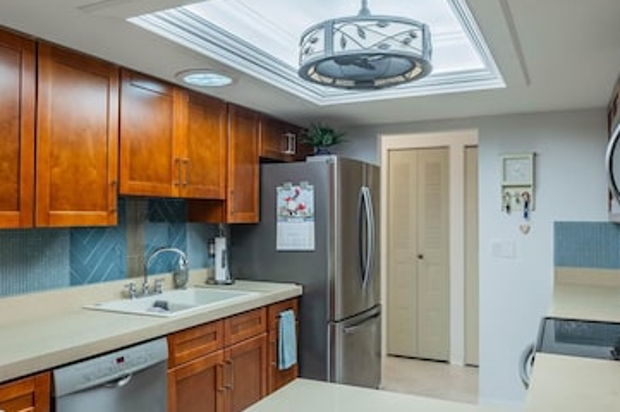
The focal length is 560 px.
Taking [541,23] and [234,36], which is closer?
[541,23]

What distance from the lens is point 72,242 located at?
2.68m

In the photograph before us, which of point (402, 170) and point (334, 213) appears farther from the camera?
point (402, 170)

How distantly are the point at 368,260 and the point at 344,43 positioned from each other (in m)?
2.03

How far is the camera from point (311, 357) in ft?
11.3

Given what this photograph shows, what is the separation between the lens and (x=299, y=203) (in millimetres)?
3541

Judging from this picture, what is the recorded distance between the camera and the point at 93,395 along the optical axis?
1.99 m

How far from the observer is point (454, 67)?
3.15m

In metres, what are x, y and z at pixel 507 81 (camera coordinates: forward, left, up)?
(2.91, -1.01, 0.64)

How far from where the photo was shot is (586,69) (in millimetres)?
2670

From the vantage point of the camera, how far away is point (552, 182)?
12.2 feet

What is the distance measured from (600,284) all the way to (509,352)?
0.73 m

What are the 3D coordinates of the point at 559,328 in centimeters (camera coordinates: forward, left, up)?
(230, -100, -49)

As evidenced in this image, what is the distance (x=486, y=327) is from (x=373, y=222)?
105cm

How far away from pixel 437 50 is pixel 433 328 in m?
2.91

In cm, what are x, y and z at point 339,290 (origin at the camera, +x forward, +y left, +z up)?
(345, -18, -52)

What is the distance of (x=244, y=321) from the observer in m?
2.95

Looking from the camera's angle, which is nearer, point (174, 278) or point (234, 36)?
point (234, 36)

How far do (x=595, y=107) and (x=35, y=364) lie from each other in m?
3.43

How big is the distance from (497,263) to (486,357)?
2.14ft

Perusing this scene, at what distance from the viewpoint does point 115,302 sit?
2.80 m

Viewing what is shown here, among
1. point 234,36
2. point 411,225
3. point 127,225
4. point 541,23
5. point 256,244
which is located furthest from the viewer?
point 411,225

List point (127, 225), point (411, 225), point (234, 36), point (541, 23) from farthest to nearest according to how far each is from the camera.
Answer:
point (411, 225) > point (127, 225) > point (234, 36) > point (541, 23)
